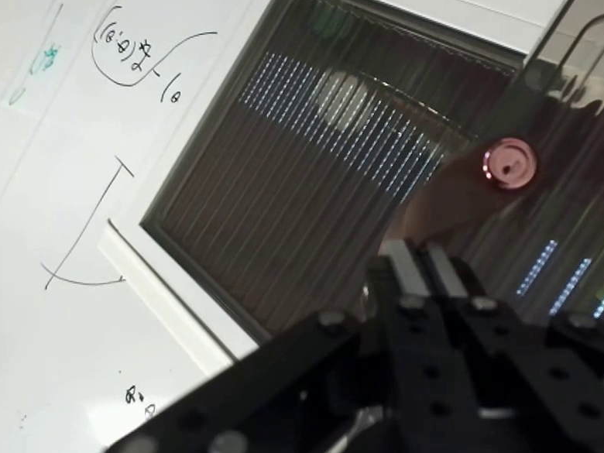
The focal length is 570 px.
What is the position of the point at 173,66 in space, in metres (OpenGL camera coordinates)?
(-0.193, 0.241, -0.849)

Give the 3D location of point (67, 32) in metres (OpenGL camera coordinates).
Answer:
(-0.424, 0.352, -1.025)

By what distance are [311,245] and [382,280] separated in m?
0.172

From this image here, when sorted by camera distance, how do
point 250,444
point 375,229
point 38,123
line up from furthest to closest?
point 38,123, point 375,229, point 250,444

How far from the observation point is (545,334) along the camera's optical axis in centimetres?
12.0

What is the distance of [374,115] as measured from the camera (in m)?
0.316

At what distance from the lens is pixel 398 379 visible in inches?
3.79

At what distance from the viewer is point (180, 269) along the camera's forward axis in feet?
1.190

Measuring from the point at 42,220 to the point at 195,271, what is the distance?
715 millimetres

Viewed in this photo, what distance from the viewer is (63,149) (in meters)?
0.968

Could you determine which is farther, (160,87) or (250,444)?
(160,87)

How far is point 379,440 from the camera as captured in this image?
3.60 inches

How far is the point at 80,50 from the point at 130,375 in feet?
1.873

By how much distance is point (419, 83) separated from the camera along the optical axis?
302 mm

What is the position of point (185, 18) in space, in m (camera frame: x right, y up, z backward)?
(-0.176, 0.313, -0.853)

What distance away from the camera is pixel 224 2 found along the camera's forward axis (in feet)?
2.664

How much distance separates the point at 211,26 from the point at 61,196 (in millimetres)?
382

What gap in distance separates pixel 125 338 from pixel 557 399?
31.03 inches

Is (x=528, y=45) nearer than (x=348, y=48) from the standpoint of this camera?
Yes

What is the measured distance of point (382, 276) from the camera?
5.92 inches

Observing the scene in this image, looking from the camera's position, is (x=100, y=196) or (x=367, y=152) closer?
(x=367, y=152)

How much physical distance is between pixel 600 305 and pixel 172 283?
243 mm

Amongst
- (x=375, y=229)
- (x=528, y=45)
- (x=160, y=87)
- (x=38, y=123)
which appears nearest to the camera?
(x=528, y=45)
